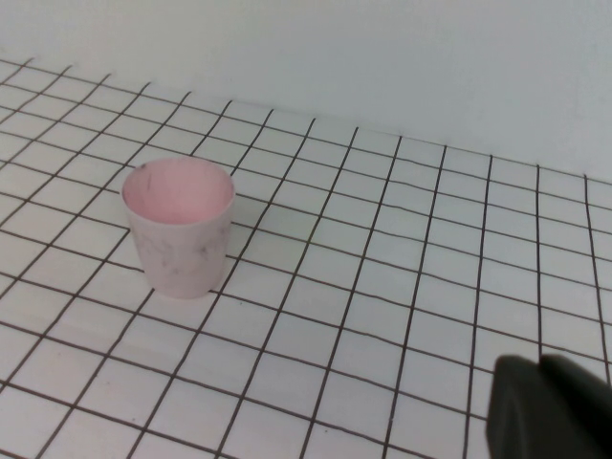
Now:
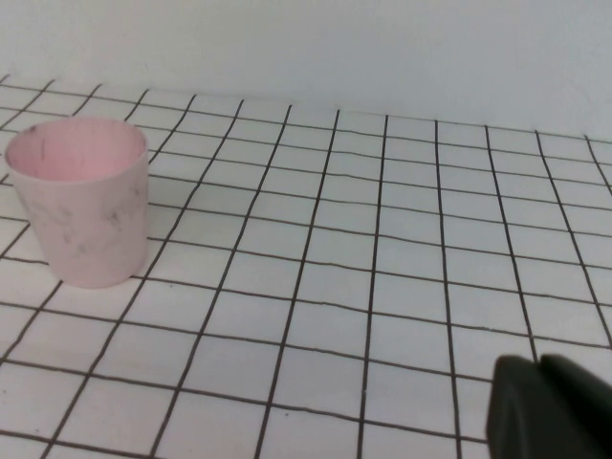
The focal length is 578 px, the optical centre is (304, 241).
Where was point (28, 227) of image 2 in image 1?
[127, 233]
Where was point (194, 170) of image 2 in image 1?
[266, 190]
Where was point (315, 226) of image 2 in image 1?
[366, 257]
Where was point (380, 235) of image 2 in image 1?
[422, 273]
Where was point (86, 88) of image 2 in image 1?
[177, 95]
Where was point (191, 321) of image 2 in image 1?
[255, 338]
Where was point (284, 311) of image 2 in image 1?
[332, 337]
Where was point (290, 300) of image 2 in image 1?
[338, 328]
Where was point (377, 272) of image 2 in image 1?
[415, 309]
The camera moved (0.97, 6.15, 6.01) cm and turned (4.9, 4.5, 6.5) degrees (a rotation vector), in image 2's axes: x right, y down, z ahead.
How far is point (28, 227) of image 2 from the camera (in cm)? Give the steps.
Same point in image 1: (127, 233)
Lens distortion: small
Corrected for the turn = (127, 233) rotated by (-4.9, -4.5, -6.5) degrees = (78, 306)
Disparity in y = 306 - 227 = 79 px
Pixels from centre = 306 - 241 = 65 px
Depth = (focal length * move down - pixels from centre * move ahead) / disparity = (578 * 6.15 - 65 * 6.01) / 79 = (3554.7 - 390.65) / 79 = 3164.05 / 79 = 40.1 cm
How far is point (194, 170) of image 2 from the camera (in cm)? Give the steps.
Same point in image 1: (266, 190)
Lens distortion: small
Corrected for the turn = (266, 190) rotated by (-4.9, -4.5, -6.5) degrees = (218, 246)
Disparity in y = 246 - 170 = 76 px
Pixels from centre = 246 - 241 = 5 px
Depth = (focal length * move down - pixels from centre * move ahead) / disparity = (578 * 6.15 - 5 * 6.01) / 76 = (3554.7 - 30.05) / 76 = 3524.65 / 76 = 46.4 cm
